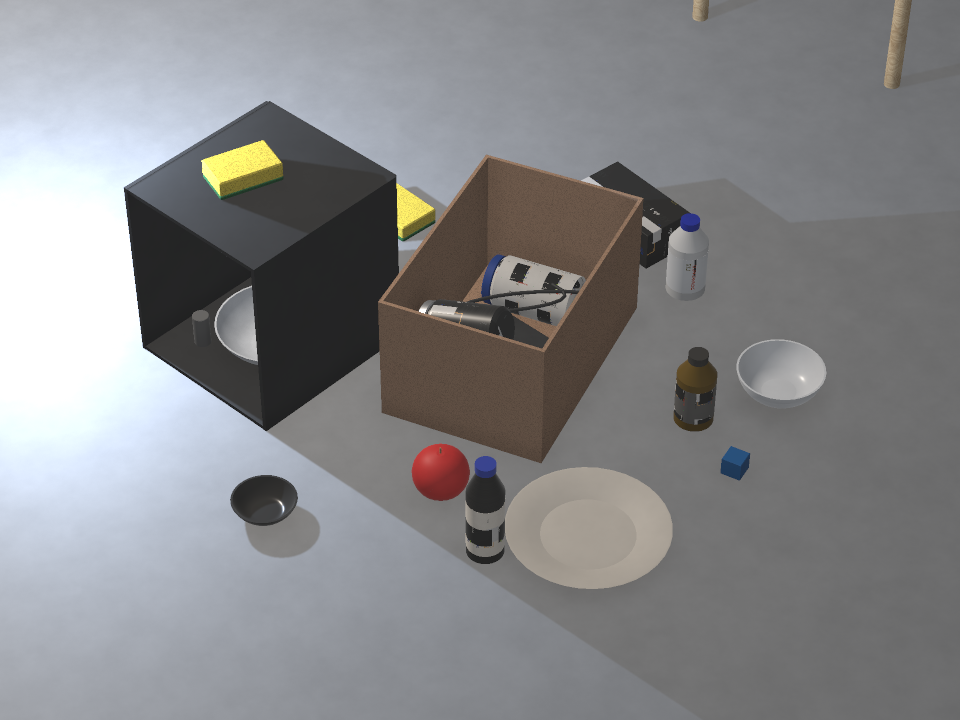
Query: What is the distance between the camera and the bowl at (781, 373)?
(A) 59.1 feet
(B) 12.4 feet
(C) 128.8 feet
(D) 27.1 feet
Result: B
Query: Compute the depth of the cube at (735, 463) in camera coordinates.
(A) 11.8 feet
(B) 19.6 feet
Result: A
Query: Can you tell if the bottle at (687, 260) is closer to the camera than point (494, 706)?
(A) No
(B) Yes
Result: A
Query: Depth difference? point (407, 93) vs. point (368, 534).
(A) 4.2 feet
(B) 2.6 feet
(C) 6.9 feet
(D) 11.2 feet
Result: B
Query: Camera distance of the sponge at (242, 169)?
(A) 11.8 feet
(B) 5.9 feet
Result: A
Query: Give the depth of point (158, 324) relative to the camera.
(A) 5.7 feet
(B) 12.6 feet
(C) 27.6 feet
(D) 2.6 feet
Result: B
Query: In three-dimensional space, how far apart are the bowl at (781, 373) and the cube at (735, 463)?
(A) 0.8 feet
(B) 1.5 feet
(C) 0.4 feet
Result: A
